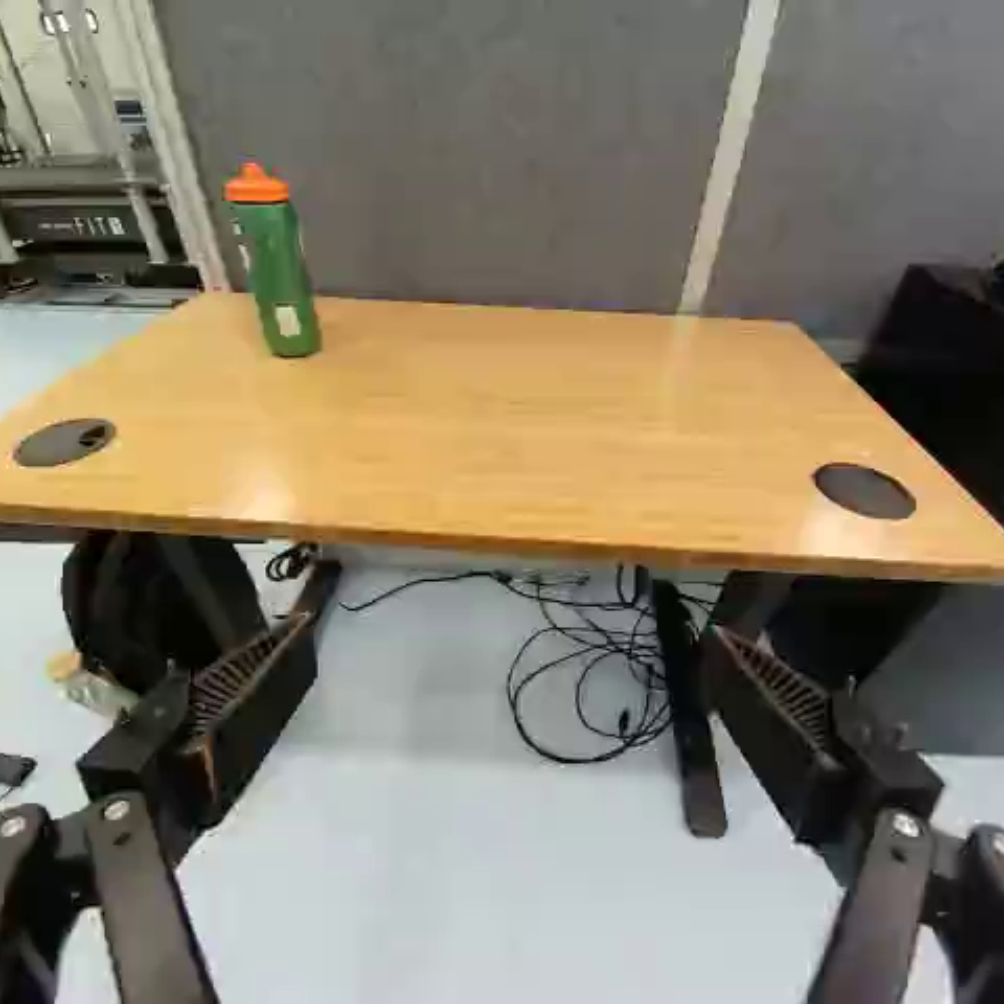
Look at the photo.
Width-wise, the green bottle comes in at 7.0 centimetres.
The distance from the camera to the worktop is 57.8 centimetres.
